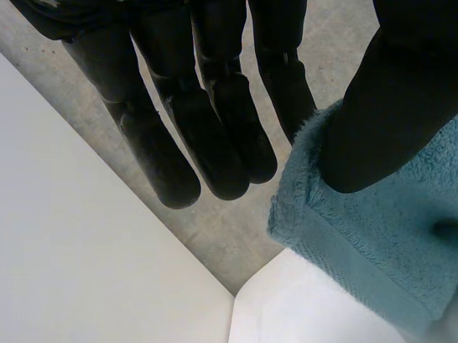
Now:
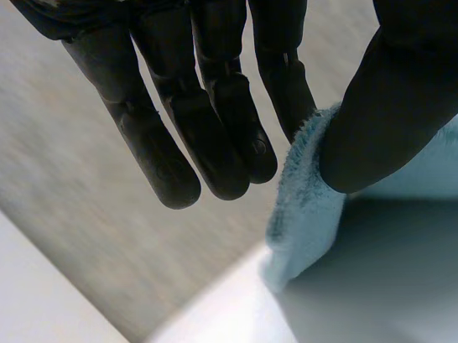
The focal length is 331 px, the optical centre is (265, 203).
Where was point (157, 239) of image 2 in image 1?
[252, 216]
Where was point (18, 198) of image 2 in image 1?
[137, 176]
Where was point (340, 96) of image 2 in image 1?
hidden
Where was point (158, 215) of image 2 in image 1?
[254, 193]
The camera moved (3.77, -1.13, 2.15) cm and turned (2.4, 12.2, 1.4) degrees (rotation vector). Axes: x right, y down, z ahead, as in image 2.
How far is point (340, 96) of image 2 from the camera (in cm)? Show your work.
Match in image 1: hidden, so can't triangulate
Depth ≈ 63.7 cm
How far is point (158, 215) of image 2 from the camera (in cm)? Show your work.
Match in image 1: (254, 193)
Lens distortion: small
Corrected for the turn = (254, 193) rotated by (-2.4, -12.2, -1.4) degrees = (182, 208)
Parallax in x = 182 - 158 = 24 px
Pixels from centre = 182 - 265 = -83 px
Depth = (focal length * move right - pixels from centre * move ahead) / parallax = (331 * 3.77 - (-83) * 2.15) / 24 = (1247.87 - (-178.45)) / 24 = 1426.32 / 24 = 59.4 cm
